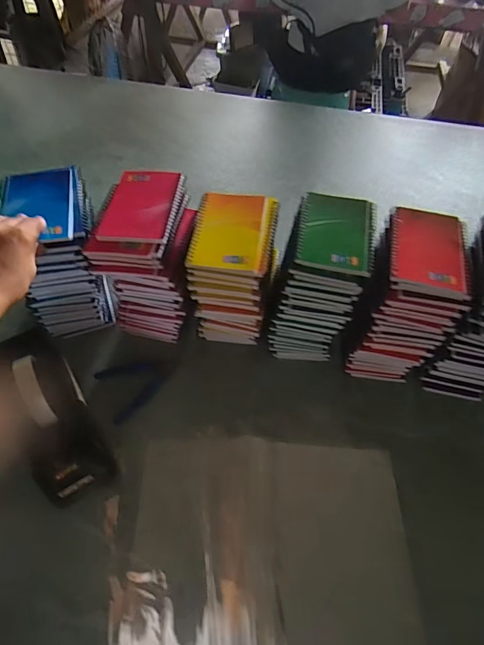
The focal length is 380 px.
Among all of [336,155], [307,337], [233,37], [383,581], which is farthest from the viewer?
[233,37]

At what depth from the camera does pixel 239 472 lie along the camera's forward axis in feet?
1.565

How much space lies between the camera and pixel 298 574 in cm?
44.0

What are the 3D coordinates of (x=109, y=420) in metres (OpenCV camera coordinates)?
(-0.179, 0.133, 0.514)

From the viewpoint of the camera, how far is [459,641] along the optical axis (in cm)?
39.9

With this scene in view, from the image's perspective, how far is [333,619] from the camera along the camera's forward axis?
0.420 meters

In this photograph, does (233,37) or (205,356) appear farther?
(233,37)

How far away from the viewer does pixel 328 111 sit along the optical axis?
1.000m

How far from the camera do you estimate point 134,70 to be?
2.012 metres

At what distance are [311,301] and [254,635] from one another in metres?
0.371

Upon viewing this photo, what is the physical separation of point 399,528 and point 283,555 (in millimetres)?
143

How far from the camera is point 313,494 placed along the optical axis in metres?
0.483

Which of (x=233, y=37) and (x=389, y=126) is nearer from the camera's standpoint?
(x=389, y=126)

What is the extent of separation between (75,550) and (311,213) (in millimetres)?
489

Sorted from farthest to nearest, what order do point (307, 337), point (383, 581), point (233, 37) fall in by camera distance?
point (233, 37), point (307, 337), point (383, 581)

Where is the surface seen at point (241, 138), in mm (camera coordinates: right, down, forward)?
(-1, -460, 949)

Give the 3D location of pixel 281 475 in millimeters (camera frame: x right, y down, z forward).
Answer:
(50, 198, 490)

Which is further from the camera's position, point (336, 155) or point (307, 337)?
point (336, 155)

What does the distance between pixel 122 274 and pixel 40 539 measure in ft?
1.036

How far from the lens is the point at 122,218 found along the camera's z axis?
1.518 feet

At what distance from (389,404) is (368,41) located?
1655mm

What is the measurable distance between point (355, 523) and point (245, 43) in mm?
2438

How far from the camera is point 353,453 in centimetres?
49.8
